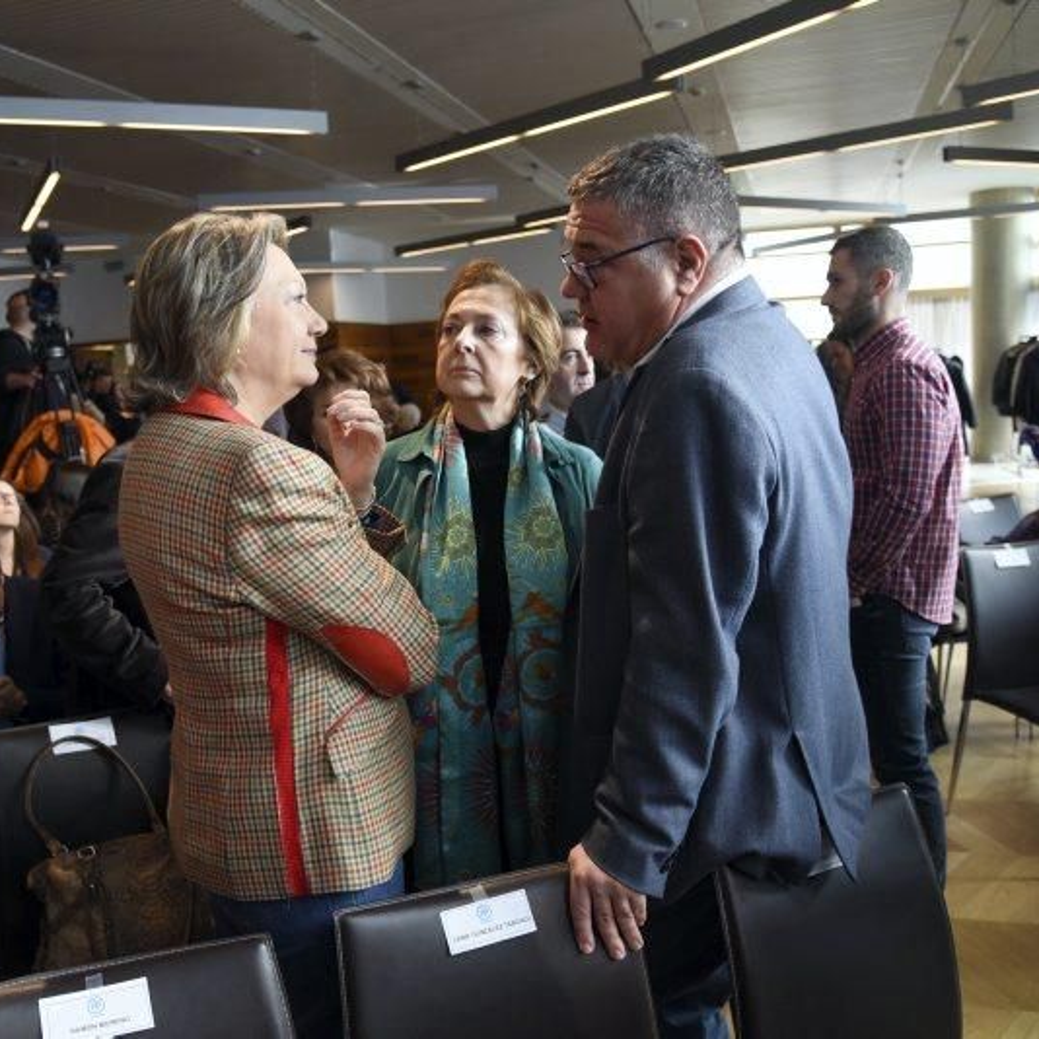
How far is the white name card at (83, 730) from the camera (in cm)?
207.4
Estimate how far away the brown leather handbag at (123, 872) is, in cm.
180.3
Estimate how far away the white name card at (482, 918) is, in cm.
134.2
